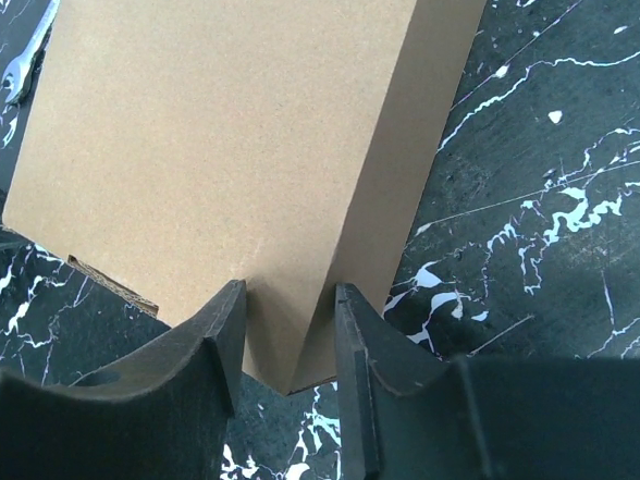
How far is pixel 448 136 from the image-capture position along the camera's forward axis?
0.606ft

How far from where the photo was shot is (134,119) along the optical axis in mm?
184

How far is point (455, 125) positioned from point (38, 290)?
11.48 inches

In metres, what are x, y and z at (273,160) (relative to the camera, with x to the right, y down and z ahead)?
(-0.015, -0.025, 0.150)

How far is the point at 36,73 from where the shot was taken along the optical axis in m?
0.350

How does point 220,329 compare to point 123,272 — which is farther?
point 123,272

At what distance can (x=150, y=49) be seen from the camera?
18.2 centimetres

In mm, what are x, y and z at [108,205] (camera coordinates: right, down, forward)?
(-85, -14, 187)

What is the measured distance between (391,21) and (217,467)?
0.126 m

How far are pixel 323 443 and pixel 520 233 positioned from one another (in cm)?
11.7

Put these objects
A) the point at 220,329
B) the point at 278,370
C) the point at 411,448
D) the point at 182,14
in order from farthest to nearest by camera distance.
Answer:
the point at 182,14 > the point at 278,370 > the point at 220,329 > the point at 411,448

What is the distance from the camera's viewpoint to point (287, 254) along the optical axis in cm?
14.5

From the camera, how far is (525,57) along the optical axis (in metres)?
0.173

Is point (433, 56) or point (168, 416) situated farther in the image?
point (433, 56)

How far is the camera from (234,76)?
0.526 ft

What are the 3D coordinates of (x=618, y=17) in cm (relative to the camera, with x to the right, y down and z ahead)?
(10.1, -7.5, 15.9)

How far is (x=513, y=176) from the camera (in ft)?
0.563

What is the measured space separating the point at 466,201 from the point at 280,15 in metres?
0.094

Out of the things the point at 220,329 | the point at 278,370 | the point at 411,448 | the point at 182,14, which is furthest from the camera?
the point at 182,14

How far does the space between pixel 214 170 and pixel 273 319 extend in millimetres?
55

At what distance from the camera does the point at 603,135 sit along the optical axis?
15.8cm

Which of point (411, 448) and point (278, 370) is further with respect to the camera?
point (278, 370)

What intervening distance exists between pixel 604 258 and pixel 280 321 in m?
0.108
